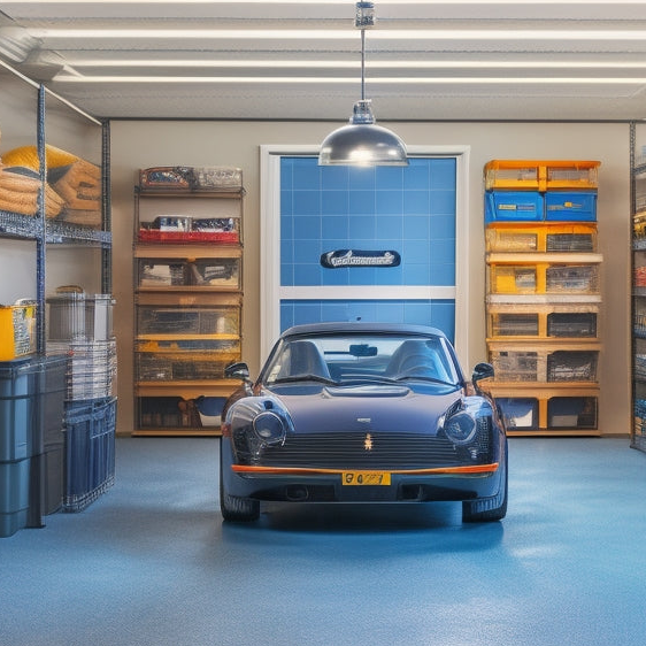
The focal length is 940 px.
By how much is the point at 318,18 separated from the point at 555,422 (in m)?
4.82

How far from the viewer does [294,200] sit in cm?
944

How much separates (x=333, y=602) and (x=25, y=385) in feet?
8.14

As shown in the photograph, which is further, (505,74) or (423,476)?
(505,74)

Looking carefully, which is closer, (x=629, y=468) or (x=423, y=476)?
(x=423, y=476)

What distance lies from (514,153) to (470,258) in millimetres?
1164

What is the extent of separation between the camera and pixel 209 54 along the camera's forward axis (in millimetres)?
7202

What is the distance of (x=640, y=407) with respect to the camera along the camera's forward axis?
27.6 ft

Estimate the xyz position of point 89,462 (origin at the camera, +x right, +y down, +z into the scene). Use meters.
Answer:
(-1.56, 0.93, 6.38)

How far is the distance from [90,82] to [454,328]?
4.15 meters

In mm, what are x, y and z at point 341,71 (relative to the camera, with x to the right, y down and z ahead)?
(157, -2082, 7735)

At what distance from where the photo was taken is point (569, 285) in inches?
360

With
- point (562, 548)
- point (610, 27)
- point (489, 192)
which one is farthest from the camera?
point (489, 192)

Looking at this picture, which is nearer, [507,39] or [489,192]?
[507,39]

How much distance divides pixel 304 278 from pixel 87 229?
2.39 m

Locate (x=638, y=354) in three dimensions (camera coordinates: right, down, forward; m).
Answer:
(2.95, 0.30, 8.69)

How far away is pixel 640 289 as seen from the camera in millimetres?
8509

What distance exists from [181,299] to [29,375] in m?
3.55

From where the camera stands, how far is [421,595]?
4.28 meters

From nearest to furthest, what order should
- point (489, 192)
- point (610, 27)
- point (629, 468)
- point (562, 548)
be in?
1. point (562, 548)
2. point (610, 27)
3. point (629, 468)
4. point (489, 192)

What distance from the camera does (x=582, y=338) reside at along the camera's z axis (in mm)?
9060

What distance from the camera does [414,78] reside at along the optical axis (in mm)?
7870

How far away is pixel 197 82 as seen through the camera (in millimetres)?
8075
